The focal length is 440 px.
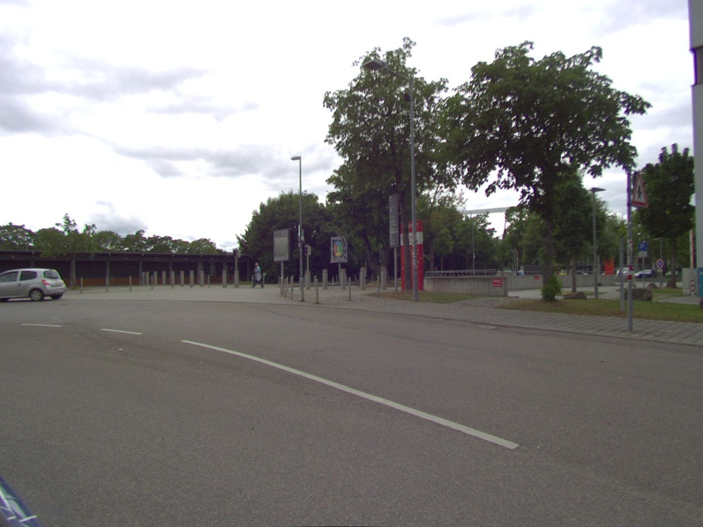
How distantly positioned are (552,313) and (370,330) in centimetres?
530

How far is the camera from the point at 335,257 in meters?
47.7

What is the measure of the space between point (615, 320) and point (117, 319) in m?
12.3

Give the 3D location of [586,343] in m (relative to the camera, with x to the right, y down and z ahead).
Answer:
(4.04, 1.33, 7.65)

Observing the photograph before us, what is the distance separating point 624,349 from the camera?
23.0ft

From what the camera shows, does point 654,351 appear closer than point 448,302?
Yes

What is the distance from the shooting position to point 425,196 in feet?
139

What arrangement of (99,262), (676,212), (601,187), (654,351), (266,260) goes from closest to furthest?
(654,351) < (601,187) < (676,212) < (99,262) < (266,260)

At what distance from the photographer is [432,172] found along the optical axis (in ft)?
65.0

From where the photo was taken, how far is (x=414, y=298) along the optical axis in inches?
641

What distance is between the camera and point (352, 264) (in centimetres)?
5448

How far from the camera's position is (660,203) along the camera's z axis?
102 feet

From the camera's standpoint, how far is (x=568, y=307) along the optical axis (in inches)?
481

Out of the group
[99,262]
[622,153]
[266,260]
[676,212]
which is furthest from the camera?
[266,260]

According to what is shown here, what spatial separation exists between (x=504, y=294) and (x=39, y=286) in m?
20.1

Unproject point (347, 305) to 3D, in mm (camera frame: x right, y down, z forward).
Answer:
(-149, 1409, 14987)

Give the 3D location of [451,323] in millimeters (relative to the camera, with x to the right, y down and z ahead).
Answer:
(2427, 1408, 10696)

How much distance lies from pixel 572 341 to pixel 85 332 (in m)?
9.86

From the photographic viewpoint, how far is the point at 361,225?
33627mm

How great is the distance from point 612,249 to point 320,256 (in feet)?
128

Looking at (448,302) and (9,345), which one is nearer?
(9,345)

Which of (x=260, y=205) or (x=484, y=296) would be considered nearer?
(x=484, y=296)

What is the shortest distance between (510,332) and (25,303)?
18857mm
